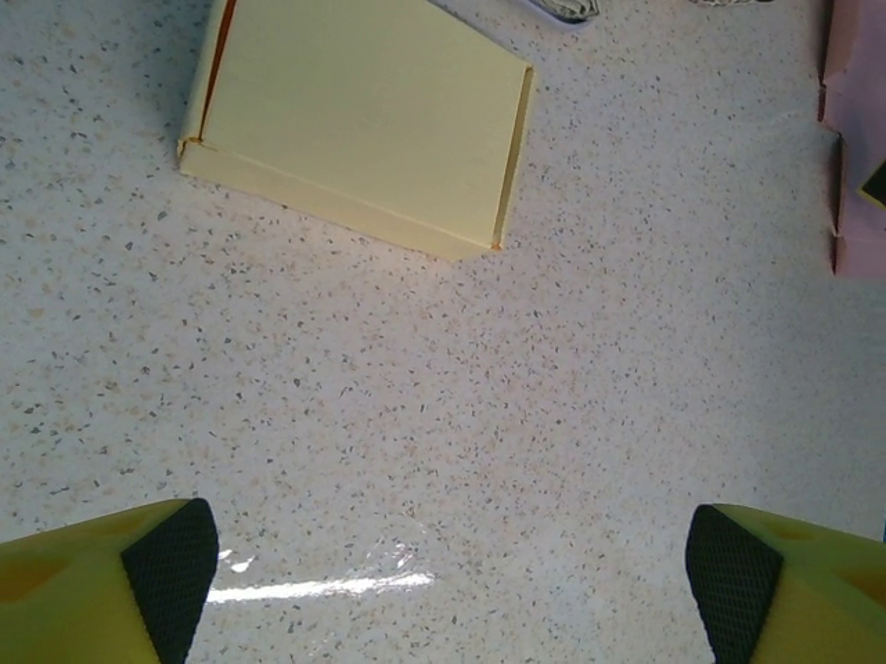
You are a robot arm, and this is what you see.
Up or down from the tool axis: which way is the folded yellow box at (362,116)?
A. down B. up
B
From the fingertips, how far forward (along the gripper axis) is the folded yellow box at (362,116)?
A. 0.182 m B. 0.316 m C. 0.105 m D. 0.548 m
A
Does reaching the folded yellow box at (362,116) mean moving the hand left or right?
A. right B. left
B
